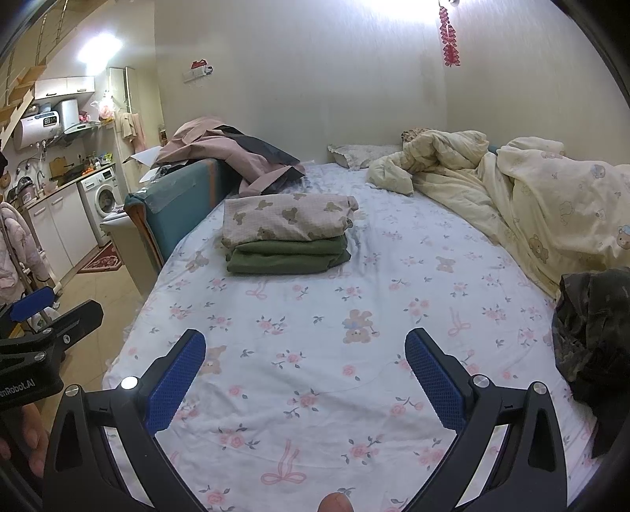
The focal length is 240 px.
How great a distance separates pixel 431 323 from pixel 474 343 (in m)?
0.084

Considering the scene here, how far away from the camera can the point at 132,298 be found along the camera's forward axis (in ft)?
4.018

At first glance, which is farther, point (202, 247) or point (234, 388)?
point (202, 247)

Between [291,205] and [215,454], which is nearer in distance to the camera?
[215,454]

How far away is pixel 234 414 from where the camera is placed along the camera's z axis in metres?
0.255

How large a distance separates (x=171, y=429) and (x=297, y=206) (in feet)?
1.666

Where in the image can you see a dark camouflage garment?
(591, 339)

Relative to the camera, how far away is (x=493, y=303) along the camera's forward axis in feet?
1.153

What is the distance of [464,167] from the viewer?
76.5cm

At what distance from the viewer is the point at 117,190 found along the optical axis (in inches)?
85.17

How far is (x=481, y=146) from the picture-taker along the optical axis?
0.699 metres

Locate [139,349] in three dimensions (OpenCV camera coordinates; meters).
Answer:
(-0.292, 0.155, 0.336)

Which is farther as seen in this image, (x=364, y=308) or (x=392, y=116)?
(x=392, y=116)

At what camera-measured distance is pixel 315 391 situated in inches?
11.06

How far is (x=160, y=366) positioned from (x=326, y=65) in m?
1.720

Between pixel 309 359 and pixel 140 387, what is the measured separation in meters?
0.298

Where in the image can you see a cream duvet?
(532, 205)

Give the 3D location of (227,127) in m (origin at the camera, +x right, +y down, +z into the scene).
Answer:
(-0.450, -0.781, 1.210)

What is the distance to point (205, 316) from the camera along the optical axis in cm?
42.2
